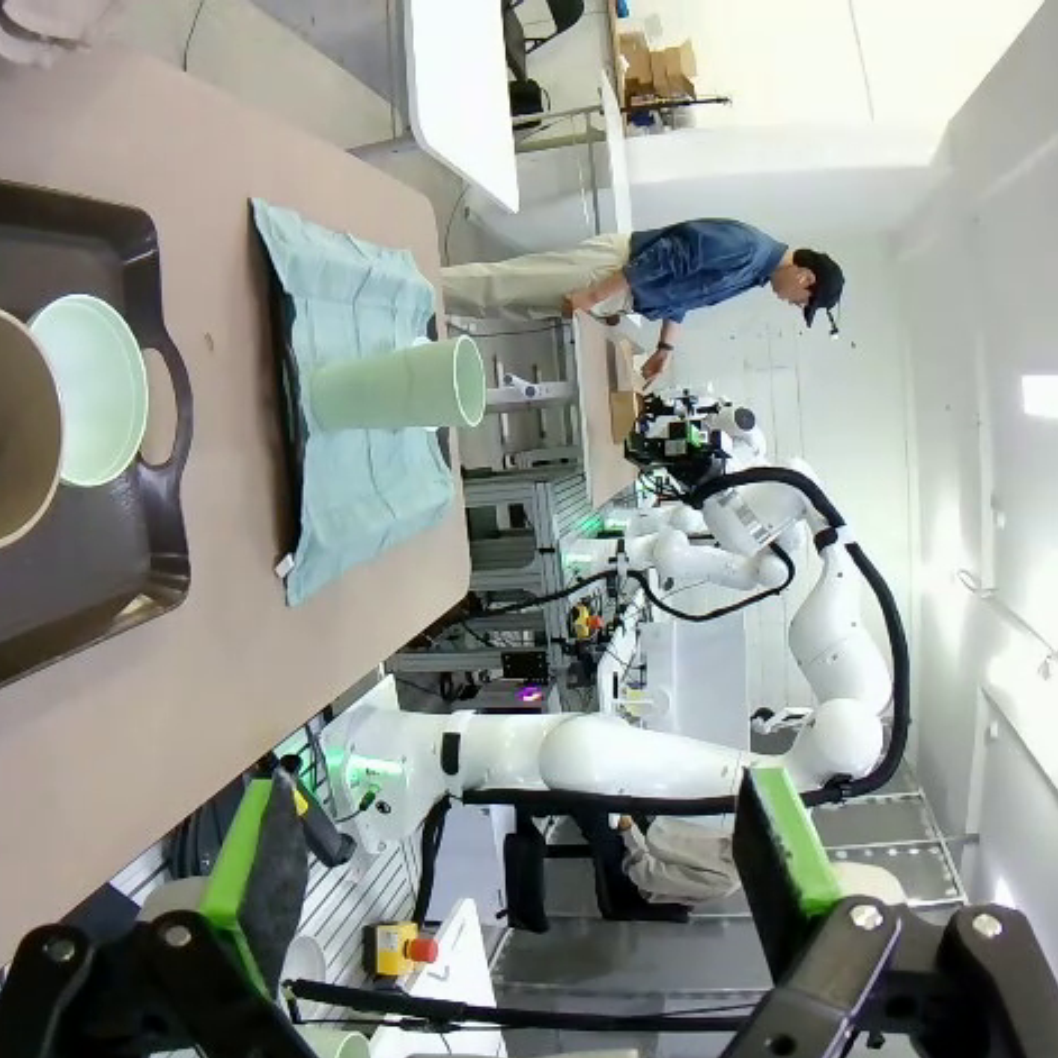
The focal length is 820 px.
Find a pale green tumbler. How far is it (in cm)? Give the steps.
Position in the image: (427, 382)
Edges: (396, 351), (398, 425)
Size in the image = sqrt((398 - 396)^2 + (425 - 351)^2) = 74 px
Physical size: about 7.1 cm
Depth = focal length * physical size / size in the image = 820 * 7.1 / 74 = 78.7 cm
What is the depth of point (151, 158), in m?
0.52
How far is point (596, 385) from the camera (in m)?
2.63
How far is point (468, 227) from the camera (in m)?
4.04
